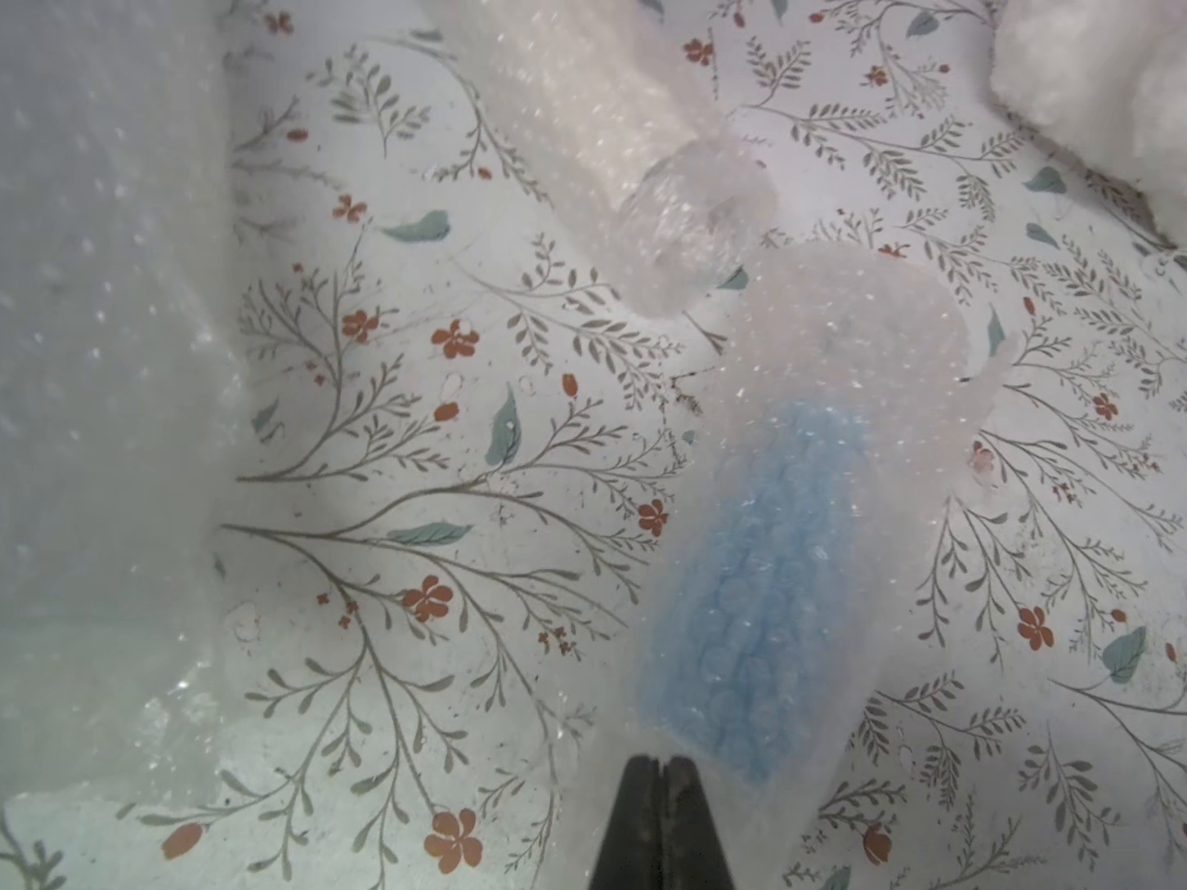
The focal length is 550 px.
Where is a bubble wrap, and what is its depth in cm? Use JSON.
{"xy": [665, 202], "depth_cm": 19.1}
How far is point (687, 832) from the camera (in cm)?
7.5
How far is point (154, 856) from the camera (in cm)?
16.3
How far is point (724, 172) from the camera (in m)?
0.199
